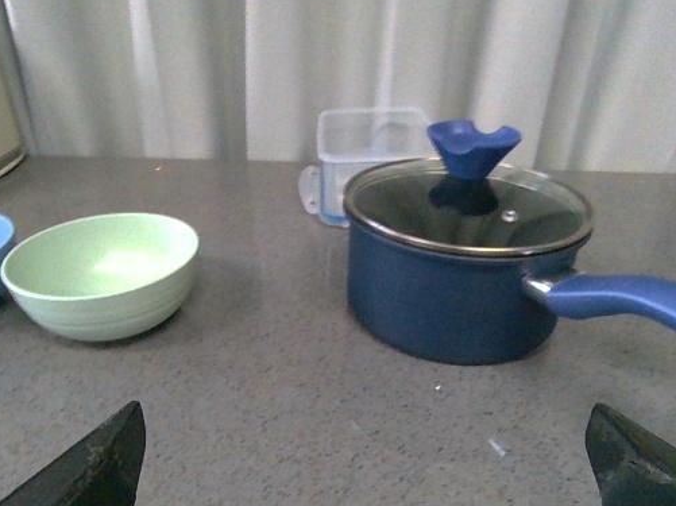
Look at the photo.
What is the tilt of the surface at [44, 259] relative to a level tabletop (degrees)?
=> 60°
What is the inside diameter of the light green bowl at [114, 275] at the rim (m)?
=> 0.118m
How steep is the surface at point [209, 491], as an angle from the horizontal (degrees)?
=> 0°
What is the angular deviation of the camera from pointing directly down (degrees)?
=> 61°
